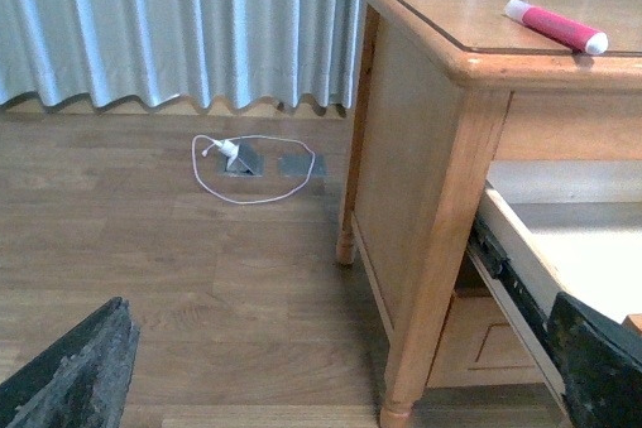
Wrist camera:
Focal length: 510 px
### Is the statement 'the table leg at (421,299) is to the right of the gripper, as the camera sees it' true or false?
True

### In the picture, if the marker at (554,27) slid a little to the right, would the sideways gap between the marker at (554,27) and the table leg at (421,299) widen?
Yes

### Rotate the picture 90 degrees clockwise: which edge, bottom or top, is the marker at (554,27) now closer to?
Bottom

